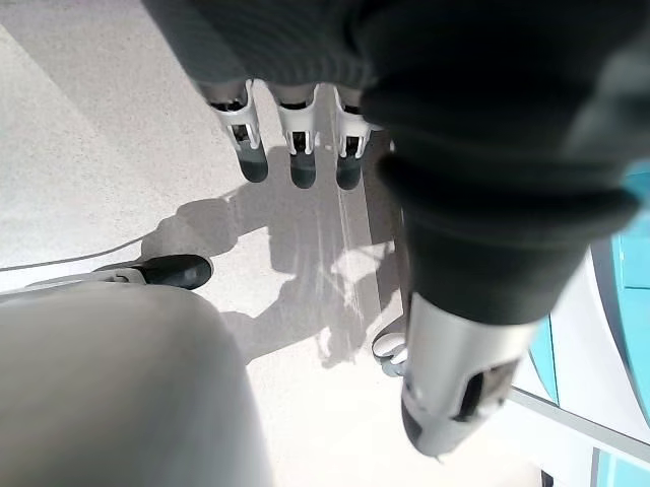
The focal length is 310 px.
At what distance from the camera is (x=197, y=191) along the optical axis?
61.8 cm

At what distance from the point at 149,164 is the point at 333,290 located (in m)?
0.455

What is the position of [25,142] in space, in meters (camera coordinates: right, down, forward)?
(-0.480, -0.205, 0.510)

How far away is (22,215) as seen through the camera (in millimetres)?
511

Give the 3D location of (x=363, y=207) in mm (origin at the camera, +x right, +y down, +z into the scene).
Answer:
(105, -148, 756)

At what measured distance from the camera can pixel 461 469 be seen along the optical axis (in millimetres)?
921

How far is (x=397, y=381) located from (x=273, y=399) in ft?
1.092

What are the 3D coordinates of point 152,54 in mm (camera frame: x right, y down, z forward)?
(-308, -394, 579)

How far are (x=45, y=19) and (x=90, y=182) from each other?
0.877 ft

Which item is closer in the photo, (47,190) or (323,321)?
(47,190)

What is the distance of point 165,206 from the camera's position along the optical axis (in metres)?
0.597

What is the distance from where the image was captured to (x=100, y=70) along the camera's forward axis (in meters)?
0.547

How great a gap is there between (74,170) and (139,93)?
0.593 ft

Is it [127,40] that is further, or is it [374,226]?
[374,226]

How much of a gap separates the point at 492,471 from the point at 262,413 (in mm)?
786

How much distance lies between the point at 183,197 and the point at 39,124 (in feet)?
0.785

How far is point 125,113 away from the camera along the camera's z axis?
22.27 inches

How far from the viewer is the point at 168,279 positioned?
22.11 inches

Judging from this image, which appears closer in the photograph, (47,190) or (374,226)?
(47,190)

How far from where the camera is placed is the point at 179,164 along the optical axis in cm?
60.4

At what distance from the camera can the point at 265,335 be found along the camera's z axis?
680 millimetres
